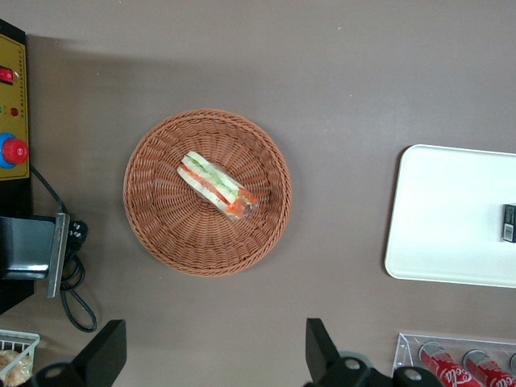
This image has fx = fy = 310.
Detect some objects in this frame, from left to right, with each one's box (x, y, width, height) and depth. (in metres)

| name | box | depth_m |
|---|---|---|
| white plastic basket | [0, 330, 40, 47] | 0.613 |
| round wicker basket | [123, 109, 169, 168] | 0.595 |
| wrapped sandwich | [177, 151, 81, 68] | 0.498 |
| white tray | [385, 145, 131, 143] | 0.610 |
| clear plastic bin | [393, 333, 123, 41] | 0.645 |
| red soda can | [419, 342, 62, 45] | 0.552 |

